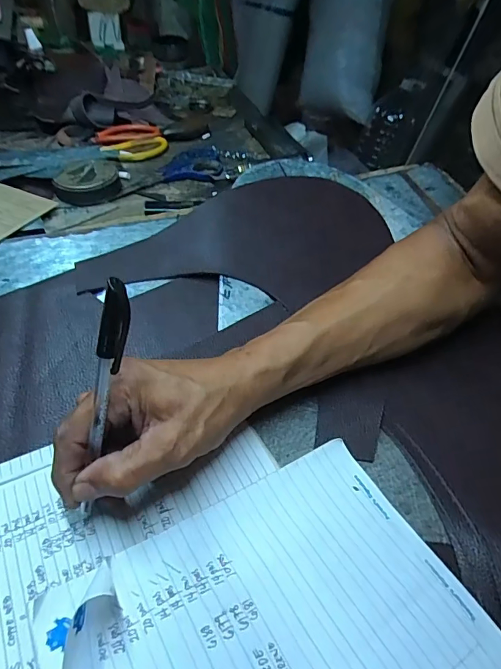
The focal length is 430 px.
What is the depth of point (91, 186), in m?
0.523
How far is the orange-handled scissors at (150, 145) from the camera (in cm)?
64.2
